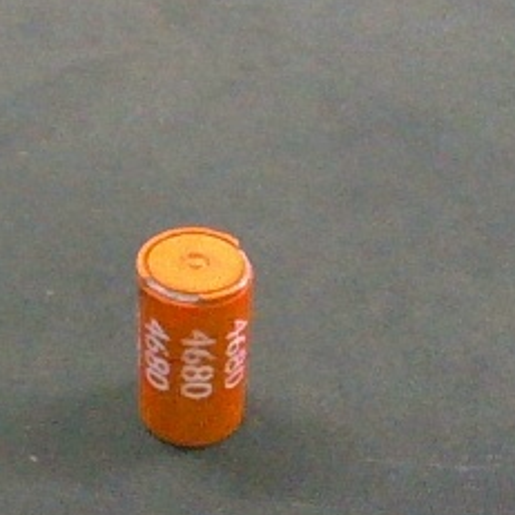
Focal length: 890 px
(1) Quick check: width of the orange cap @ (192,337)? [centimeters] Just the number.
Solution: 4.3
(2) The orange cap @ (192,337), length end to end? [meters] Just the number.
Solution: 0.091
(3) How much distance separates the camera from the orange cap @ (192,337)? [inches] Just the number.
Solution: 13.3
